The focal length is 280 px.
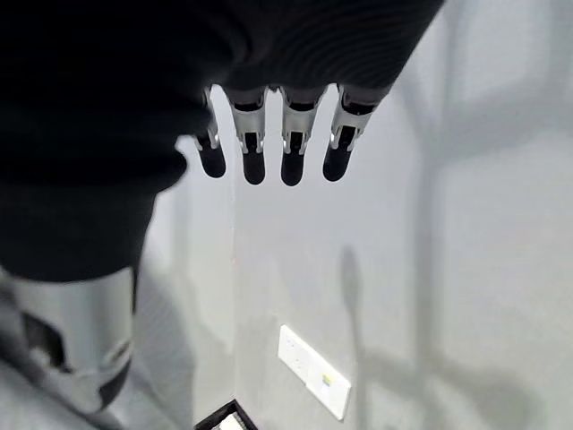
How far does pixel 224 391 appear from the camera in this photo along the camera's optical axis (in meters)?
0.71

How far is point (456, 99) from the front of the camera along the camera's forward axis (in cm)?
27.1

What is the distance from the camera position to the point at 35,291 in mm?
74

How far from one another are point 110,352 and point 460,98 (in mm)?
332

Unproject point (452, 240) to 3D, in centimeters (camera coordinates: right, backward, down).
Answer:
(18.3, -29.0, 1.2)

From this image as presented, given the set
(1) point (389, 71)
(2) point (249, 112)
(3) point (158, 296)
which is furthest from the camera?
(3) point (158, 296)

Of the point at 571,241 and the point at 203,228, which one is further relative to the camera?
the point at 203,228

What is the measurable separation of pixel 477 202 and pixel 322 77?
10.46 inches

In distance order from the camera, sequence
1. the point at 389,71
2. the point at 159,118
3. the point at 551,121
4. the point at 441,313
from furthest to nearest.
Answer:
the point at 441,313 > the point at 551,121 > the point at 389,71 > the point at 159,118

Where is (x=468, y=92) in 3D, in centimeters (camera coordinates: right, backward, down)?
(18.1, -26.2, -12.6)

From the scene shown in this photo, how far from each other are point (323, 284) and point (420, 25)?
15.60 inches

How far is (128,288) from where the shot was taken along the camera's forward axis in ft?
0.29

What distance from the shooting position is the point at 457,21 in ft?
0.85

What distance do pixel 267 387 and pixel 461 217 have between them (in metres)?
0.52

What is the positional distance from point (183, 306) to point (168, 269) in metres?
0.09

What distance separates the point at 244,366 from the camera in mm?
670

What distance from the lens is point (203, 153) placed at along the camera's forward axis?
174 millimetres

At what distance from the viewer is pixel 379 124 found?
13.03 inches

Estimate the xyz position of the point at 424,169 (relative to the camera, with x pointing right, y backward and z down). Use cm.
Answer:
(16.1, -30.1, -6.2)

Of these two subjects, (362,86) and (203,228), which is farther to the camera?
(203,228)

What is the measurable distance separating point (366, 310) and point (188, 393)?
0.48 m

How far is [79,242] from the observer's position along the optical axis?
70 millimetres
